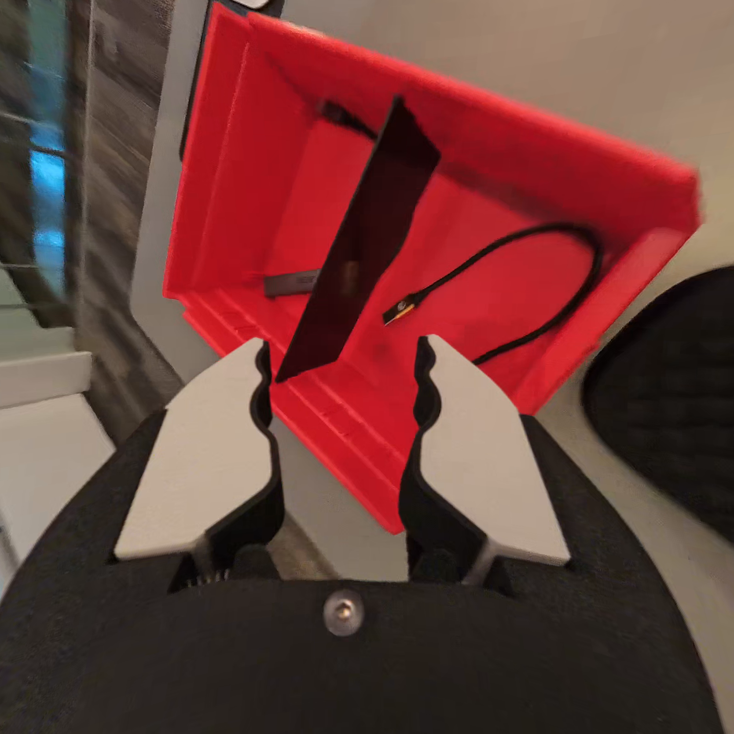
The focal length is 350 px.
Given point (559,438) and point (321,480), return the one farther from the camera. Point (321,480)
From where this photo was taken, how far away is point (357,541)? 375 millimeters
Please compare point (292,540) and point (368,416) and say which is nearer to the camera. Point (368,416)
Estimate how far from the lens point (623,0) is. 194 millimeters
What's the as-the-crow-flies distance from point (559,438) to point (292,540)? 1664 millimeters
Determine whether point (240,315) is positioned at a distance of less than 550 millimeters from the camera. Yes
Point (357,541) to point (623,0), how far? 444 millimeters
